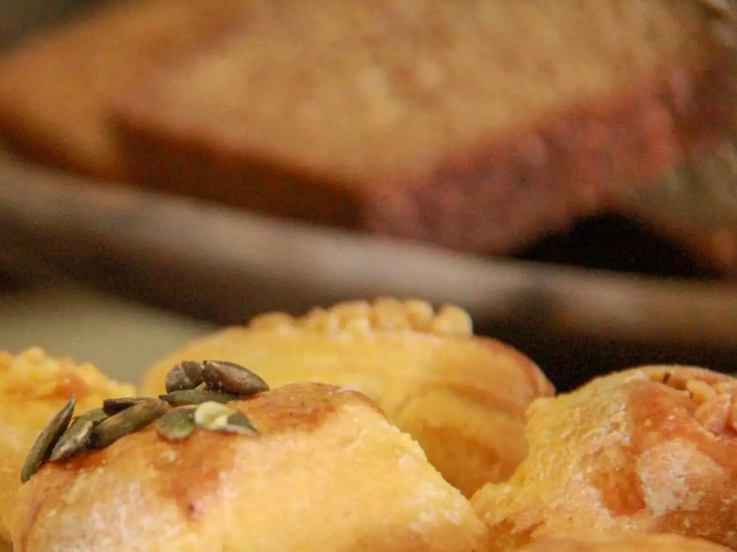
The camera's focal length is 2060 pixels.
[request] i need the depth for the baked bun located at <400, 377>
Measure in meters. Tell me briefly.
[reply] Somewhere near 0.322 meters.
